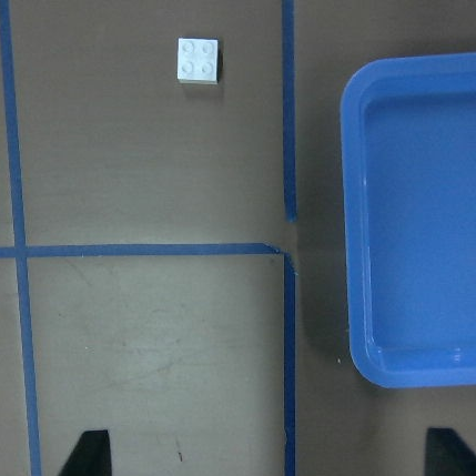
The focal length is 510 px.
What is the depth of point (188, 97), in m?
0.423
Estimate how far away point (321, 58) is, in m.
0.417
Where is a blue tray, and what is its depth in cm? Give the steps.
Position in the image: (463, 143)
Edge pixels: (460, 55), (473, 383)
Span in the image = sqrt((473 - 460)**2 + (383 - 55)**2) = 328 px
True span ~ 25.2 cm
Distance = focal length * true span / span in the image = 510 * 25.2 / 328 = 39.2 cm
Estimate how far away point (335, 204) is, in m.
0.431
